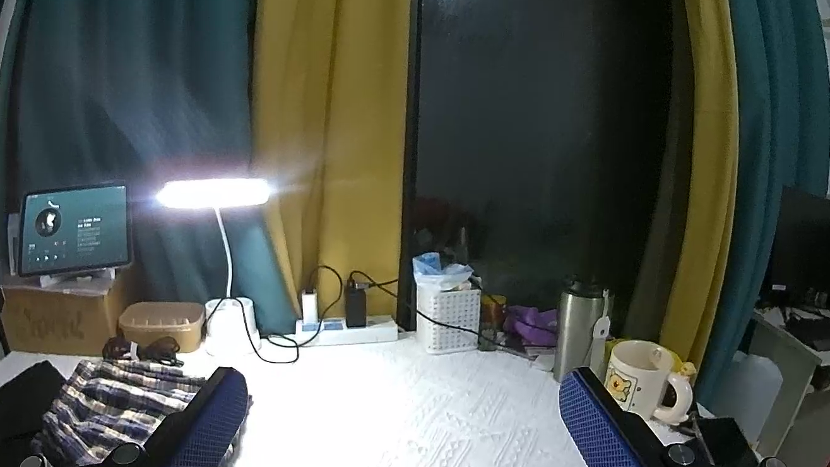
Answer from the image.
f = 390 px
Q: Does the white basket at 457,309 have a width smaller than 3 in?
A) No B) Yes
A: A
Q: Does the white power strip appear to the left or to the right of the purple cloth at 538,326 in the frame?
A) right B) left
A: B
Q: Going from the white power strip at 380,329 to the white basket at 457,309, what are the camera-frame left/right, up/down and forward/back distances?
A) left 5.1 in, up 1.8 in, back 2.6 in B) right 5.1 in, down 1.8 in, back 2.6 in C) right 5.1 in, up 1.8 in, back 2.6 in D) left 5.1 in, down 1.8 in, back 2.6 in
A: C
